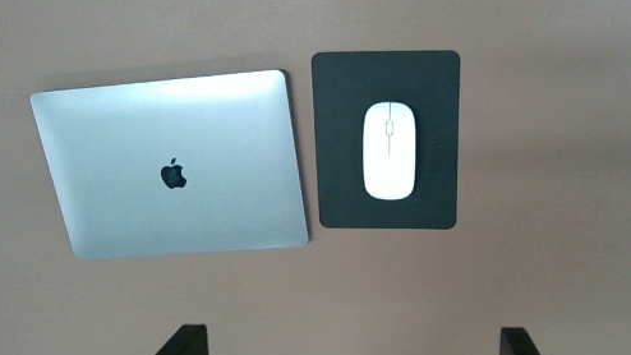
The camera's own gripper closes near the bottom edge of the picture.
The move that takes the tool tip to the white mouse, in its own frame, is 1.6 centimetres to the right, 6.3 centimetres up and 38.5 centimetres forward.
